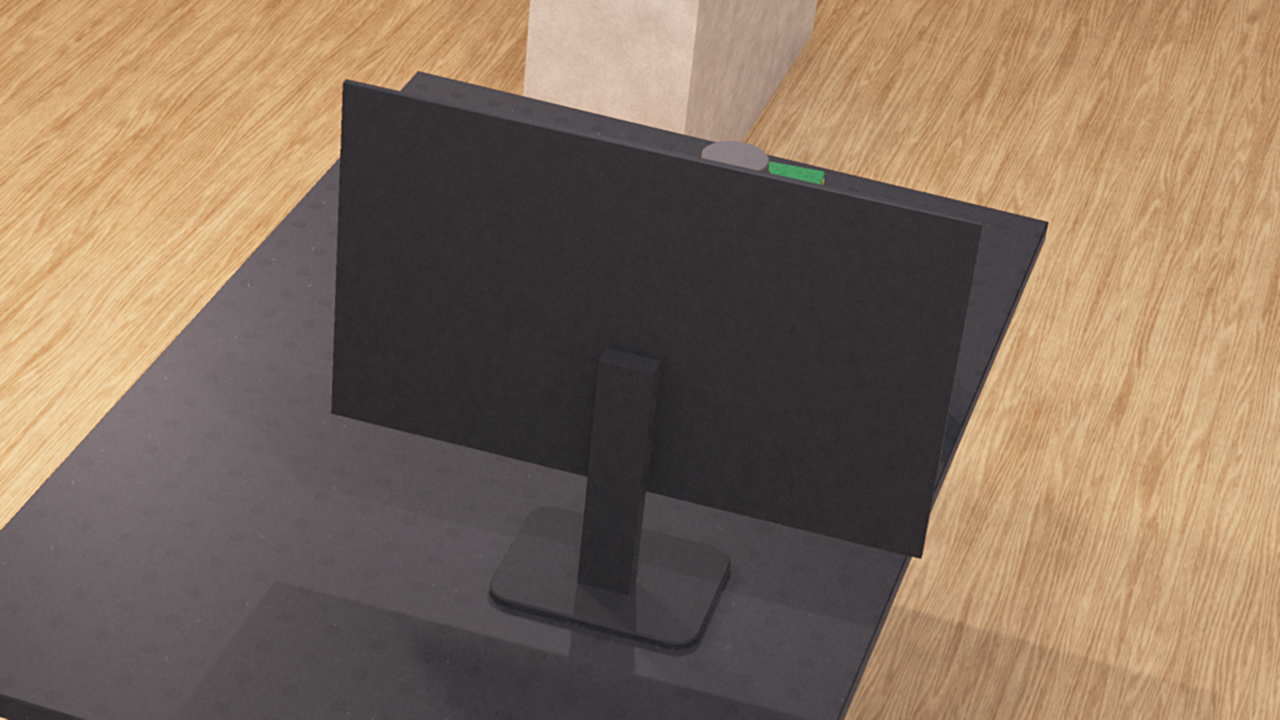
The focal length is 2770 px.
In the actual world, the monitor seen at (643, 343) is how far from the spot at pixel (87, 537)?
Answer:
roughly 2.0 feet
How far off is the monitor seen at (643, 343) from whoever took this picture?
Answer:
roughly 8.7 feet
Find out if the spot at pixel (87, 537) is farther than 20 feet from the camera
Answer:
no
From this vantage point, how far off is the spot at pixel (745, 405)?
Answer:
roughly 8.7 feet
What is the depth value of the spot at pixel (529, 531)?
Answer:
roughly 9.4 feet
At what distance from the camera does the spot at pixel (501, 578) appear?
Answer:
roughly 9.2 feet
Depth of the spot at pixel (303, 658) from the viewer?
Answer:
roughly 8.8 feet
